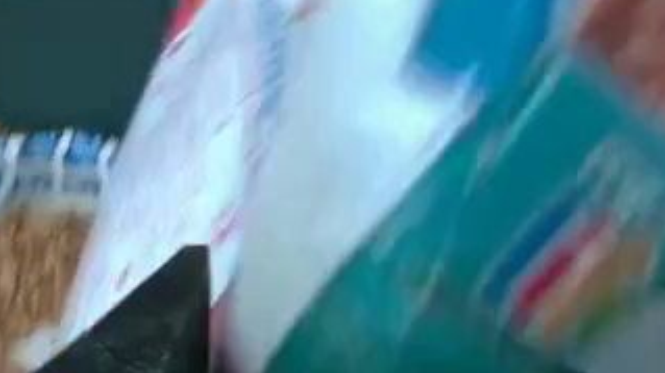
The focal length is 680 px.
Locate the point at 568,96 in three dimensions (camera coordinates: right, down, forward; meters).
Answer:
(0.019, -0.007, 0.058)

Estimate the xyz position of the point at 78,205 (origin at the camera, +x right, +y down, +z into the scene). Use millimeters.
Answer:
(-158, 12, 401)

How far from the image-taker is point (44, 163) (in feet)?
1.247

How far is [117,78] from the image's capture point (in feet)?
1.478

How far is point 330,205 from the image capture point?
67 mm

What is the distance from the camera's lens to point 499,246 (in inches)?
2.43

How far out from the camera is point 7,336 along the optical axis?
0.356 m

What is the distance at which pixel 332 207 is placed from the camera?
66 mm

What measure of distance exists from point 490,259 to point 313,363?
0.067 feet

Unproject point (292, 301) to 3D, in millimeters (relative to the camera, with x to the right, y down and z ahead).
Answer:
(-4, 12, 70)

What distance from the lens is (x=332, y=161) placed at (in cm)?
6.7

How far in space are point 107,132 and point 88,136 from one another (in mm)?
32

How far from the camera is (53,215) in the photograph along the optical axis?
393mm

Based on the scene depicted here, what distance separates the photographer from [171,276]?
90 millimetres
